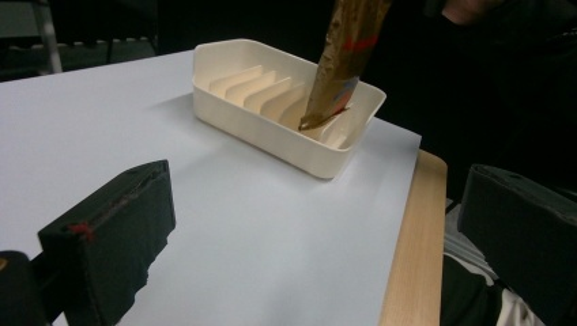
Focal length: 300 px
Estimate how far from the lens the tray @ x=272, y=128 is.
34.3 cm.

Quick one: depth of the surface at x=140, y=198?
6.7 cm.

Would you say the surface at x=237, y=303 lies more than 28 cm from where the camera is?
Nope.

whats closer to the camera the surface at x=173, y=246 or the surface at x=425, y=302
The surface at x=173, y=246.

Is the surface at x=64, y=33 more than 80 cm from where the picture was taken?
Yep.

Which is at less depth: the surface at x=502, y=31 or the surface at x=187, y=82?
The surface at x=502, y=31.

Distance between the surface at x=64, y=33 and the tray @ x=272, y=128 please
231.5 cm.

